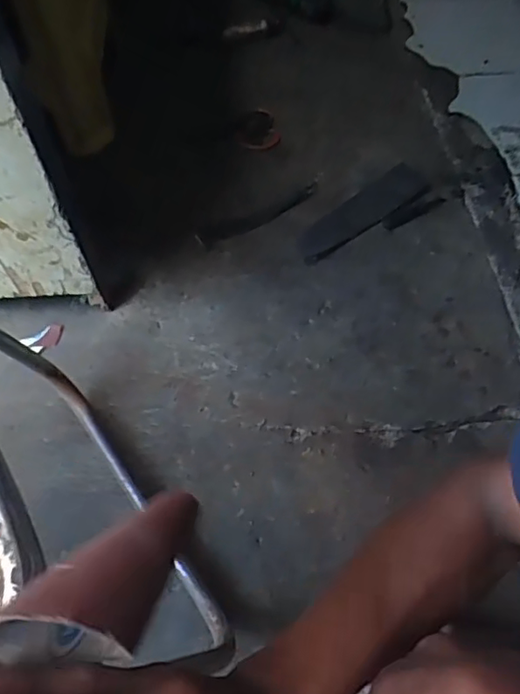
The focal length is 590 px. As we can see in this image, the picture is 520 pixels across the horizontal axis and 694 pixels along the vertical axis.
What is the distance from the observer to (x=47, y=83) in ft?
2.897

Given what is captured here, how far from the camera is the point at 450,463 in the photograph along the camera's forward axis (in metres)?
0.769

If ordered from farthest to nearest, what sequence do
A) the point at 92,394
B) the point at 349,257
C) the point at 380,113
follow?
the point at 380,113, the point at 349,257, the point at 92,394

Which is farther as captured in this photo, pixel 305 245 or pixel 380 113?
pixel 380 113

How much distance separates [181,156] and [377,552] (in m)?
0.751

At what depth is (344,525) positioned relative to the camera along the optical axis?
0.717 meters

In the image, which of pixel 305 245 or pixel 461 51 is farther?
pixel 461 51

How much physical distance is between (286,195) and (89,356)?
1.395 feet

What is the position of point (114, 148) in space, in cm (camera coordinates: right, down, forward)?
(-24.3, -33.3, 98.4)

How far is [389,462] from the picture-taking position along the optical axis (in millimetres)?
771

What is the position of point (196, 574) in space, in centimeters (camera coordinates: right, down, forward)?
(-7.2, 25.6, 66.1)

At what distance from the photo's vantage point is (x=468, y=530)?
1.324ft

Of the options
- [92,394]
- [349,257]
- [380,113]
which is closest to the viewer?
[92,394]

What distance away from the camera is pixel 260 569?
0.679 metres

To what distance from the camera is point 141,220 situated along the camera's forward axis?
96.2 centimetres

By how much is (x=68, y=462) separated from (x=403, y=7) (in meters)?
1.335

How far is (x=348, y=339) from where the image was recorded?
85.1 centimetres

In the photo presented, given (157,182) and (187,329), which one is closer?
(187,329)

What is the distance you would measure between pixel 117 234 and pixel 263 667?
29.18 inches

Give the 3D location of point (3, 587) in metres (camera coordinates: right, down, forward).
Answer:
(-0.128, 0.120, 0.291)

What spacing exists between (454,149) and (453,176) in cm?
8.6

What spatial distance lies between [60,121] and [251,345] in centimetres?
46.1

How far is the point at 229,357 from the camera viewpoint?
0.841 m
